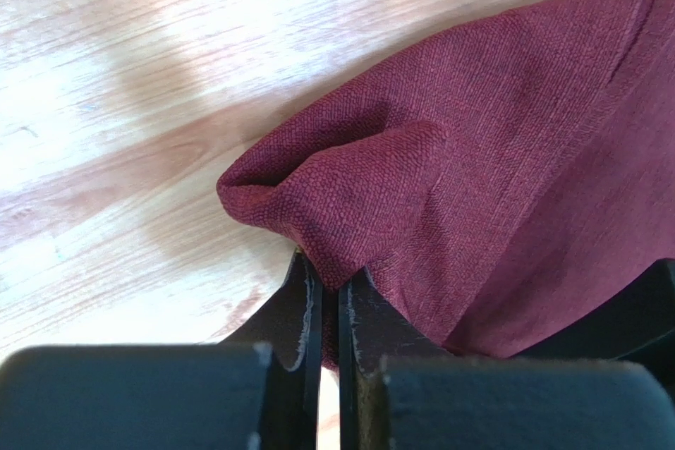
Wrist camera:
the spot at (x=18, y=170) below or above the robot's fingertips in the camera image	Above
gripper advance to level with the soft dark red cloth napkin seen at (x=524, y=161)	3.5 cm
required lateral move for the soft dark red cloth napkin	Right
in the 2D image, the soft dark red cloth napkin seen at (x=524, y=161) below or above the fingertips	Above
